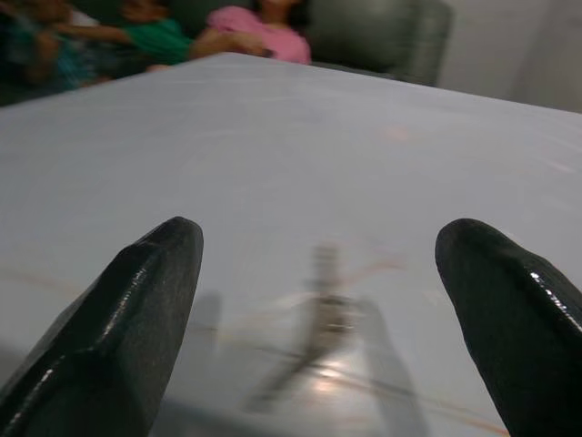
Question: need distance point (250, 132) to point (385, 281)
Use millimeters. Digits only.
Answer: 228

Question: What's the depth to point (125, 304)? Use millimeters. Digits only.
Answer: 61

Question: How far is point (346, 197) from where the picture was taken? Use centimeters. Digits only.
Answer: 28.1

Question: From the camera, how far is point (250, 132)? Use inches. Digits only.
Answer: 14.6

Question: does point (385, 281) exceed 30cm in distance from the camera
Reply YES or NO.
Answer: NO.

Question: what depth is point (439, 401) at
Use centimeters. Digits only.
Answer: 14.4

